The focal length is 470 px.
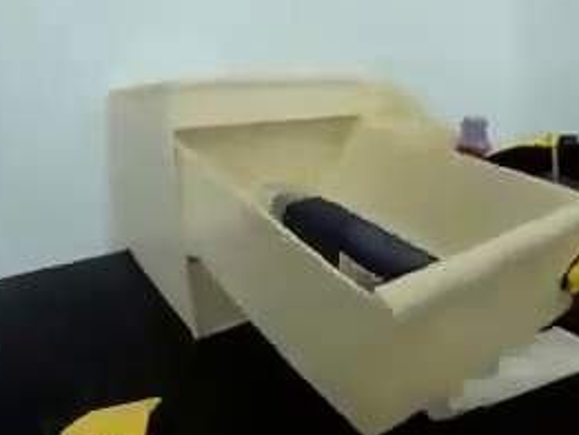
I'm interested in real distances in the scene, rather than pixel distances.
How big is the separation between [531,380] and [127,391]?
0.202 metres

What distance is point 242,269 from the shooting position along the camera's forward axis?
0.633ft

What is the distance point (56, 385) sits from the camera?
0.228 meters

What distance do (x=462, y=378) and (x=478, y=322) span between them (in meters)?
0.027

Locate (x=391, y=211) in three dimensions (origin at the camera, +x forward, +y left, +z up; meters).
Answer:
(0.273, -0.060, 0.003)

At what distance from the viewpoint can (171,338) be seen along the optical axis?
0.279 m

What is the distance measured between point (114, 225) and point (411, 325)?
374 mm

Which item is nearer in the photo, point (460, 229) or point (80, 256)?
point (460, 229)

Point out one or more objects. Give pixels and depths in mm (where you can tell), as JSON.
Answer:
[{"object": "cream drawer", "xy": [387, 314], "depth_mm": 120}, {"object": "dark bottle", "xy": [351, 236]}]

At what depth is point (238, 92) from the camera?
0.257 metres

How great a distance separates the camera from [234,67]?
1.544ft

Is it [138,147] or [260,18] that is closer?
[138,147]

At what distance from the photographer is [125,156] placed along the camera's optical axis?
1.168ft

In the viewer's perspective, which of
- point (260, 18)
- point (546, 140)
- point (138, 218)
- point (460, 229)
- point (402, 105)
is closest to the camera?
point (460, 229)

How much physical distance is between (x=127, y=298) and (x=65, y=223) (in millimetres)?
125

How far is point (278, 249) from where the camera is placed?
160 mm

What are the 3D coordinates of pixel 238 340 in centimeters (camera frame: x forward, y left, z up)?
(27.2, 3.3, -7.2)

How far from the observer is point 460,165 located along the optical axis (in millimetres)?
231
